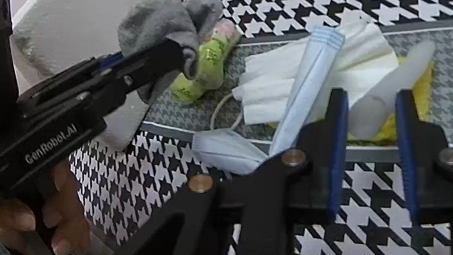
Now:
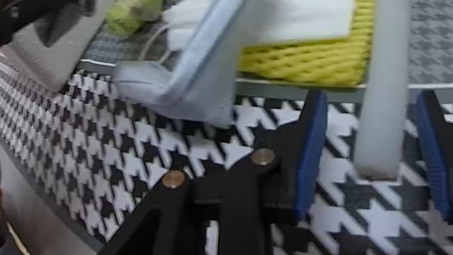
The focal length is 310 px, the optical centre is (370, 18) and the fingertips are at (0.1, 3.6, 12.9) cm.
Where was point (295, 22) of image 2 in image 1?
[360, 95]
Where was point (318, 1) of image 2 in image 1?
[377, 76]
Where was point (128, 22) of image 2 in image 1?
[192, 91]
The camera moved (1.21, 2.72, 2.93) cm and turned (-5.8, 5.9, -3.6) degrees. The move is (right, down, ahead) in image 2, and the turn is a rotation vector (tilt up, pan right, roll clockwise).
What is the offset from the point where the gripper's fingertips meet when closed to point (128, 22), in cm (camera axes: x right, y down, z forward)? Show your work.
Same point in image 1: (192, 91)
Lens distortion: too large to triangulate
Estimated depth ≈ 19.1 cm
Right of the camera ≈ -19.3 cm
Down from the camera ≈ 0.4 cm
From the fingertips = (right, down, depth) - fingertips = (-19.3, 0.4, 19.1) - (0.1, 3.6, 12.9) = (-19.4, -3.2, 6.2) cm
Would the fingertips close on that exact spot? no
